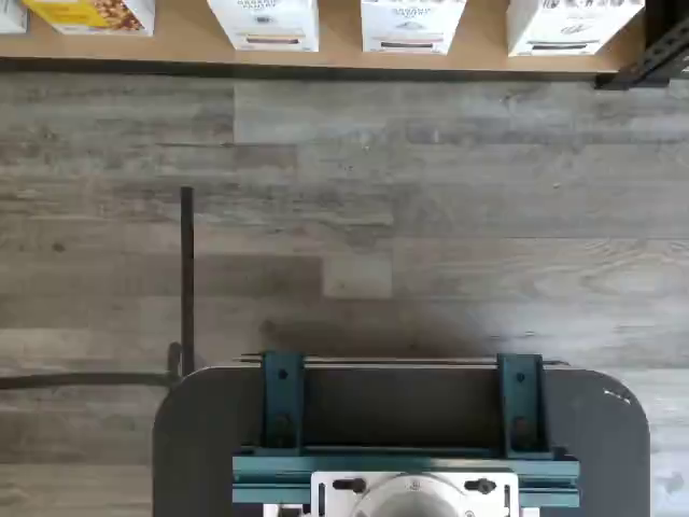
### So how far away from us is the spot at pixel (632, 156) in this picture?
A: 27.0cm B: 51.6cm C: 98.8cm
C

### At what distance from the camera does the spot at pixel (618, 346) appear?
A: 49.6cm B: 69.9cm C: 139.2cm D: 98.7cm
D

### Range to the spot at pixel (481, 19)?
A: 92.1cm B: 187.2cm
A

